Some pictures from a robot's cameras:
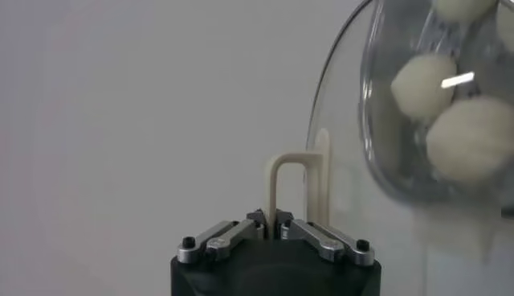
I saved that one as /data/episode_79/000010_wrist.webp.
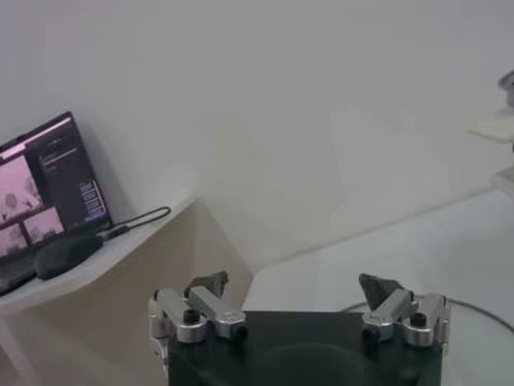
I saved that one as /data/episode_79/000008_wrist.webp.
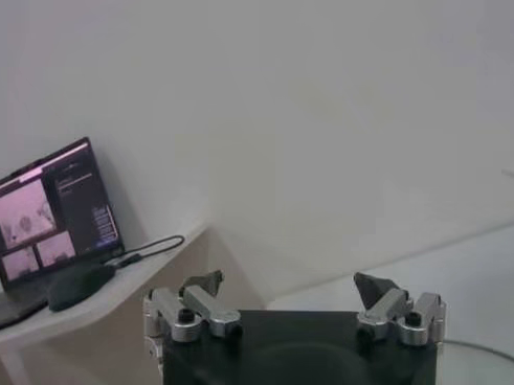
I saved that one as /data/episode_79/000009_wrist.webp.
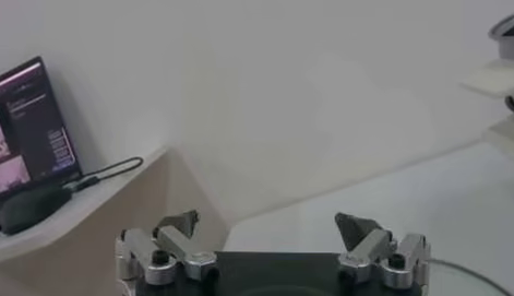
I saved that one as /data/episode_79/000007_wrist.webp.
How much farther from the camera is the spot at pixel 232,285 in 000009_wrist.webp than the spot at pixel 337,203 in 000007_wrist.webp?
10 centimeters
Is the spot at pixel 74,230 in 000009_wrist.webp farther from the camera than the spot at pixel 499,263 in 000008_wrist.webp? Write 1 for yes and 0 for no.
1
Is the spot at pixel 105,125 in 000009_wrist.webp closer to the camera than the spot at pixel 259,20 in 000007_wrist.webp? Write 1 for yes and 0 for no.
0
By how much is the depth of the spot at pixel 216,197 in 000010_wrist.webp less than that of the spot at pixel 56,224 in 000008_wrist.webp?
24 centimeters
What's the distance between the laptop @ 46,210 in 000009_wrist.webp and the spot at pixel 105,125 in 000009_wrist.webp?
23 centimeters
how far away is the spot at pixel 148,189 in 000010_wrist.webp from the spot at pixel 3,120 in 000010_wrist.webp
36 centimeters
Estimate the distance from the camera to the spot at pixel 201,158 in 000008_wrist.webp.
71 centimeters
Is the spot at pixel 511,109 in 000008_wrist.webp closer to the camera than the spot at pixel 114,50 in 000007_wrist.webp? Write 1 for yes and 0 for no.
1
